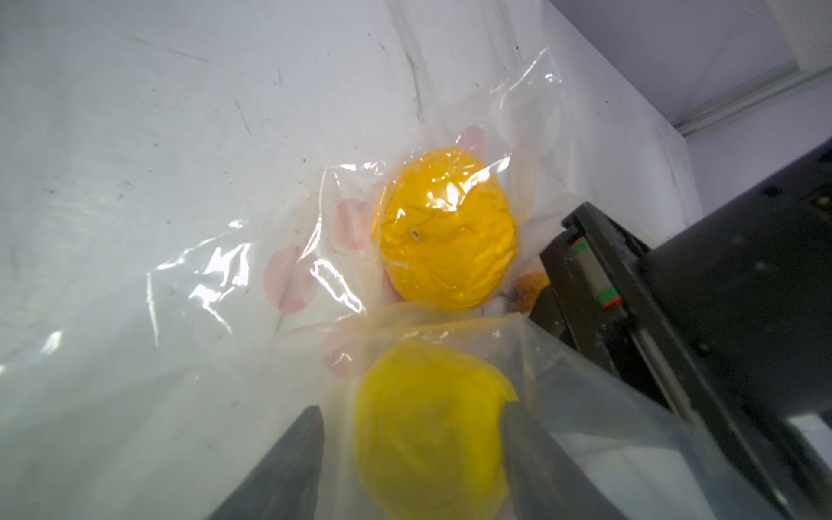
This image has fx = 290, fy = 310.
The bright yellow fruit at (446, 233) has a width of 6.2cm.
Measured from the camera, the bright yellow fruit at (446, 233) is 12.8cm away.
